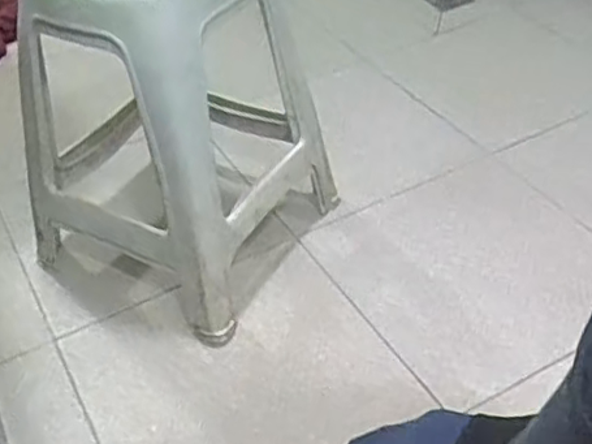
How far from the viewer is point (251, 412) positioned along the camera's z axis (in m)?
0.943

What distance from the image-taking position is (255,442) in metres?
0.915

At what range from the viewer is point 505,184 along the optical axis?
1.201m

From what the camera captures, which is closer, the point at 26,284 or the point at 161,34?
the point at 161,34

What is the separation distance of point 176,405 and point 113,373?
10.7 cm

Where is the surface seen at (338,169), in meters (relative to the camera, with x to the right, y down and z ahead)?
(0.072, -0.087, 1.262)

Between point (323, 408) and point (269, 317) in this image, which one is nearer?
point (323, 408)

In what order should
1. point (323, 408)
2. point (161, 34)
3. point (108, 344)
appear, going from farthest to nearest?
1. point (108, 344)
2. point (323, 408)
3. point (161, 34)

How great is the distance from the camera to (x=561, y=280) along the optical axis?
1.092 m

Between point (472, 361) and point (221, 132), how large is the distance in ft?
1.844

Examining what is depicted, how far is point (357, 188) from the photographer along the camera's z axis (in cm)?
125.4

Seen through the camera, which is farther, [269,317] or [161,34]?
[269,317]

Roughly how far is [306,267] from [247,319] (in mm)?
122

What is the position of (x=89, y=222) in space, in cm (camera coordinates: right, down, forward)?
(-28.3, 0.0, 102.8)

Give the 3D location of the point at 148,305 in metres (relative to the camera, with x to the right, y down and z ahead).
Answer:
(-0.215, 0.122, 1.091)

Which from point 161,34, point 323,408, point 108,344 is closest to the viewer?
point 161,34

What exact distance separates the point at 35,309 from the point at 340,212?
0.492 meters

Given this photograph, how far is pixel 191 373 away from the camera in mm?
994

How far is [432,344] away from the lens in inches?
40.11

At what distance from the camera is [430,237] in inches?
46.12

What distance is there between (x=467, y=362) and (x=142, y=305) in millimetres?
468

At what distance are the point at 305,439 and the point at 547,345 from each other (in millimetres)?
349

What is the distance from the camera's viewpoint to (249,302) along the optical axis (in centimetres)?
107.4
